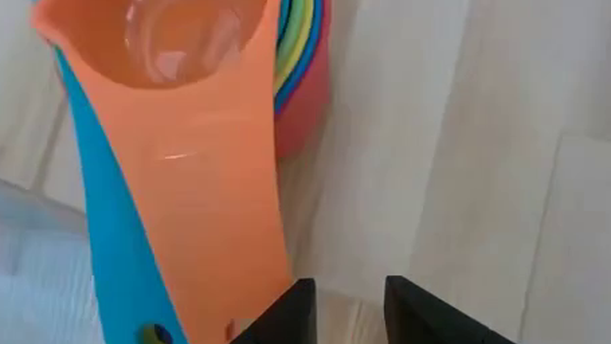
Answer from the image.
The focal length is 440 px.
**Can you see if the orange handle at x=258, y=290 is left of the fingertips?**
Yes.

**Need depth of the orange handle at x=258, y=290 from the camera. (in meters)**
0.106 metres.

**How much higher or lower than the tool line is the orange handle at x=258, y=290, as seen by the wrist camera? (in meters)**
Up by 0.003 metres.

